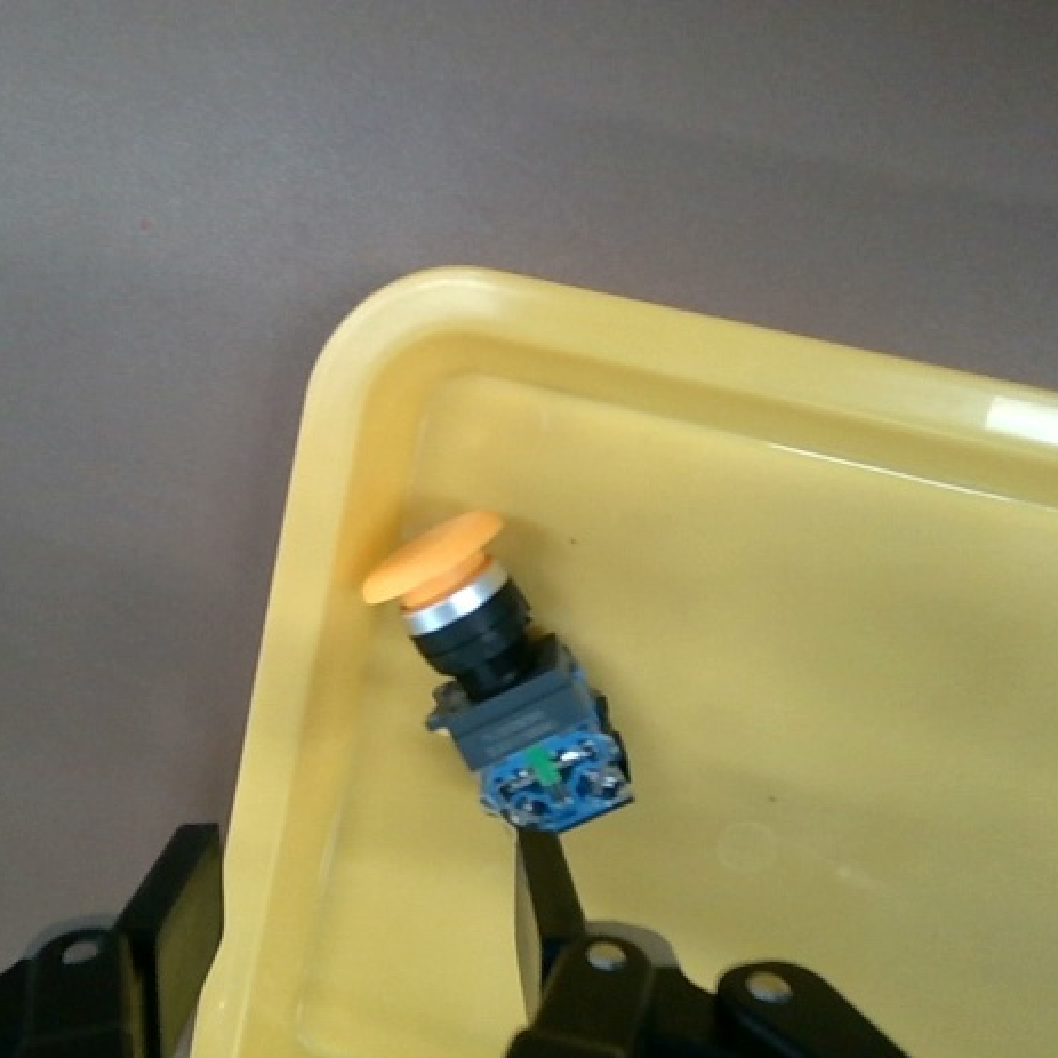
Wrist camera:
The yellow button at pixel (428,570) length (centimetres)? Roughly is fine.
4 centimetres, roughly.
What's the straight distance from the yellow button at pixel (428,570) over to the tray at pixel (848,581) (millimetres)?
Around 108 millimetres, point to point.
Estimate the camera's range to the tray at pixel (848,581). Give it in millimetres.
Roughly 222 millimetres.
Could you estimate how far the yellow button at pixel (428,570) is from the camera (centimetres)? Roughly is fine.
Roughly 20 centimetres.
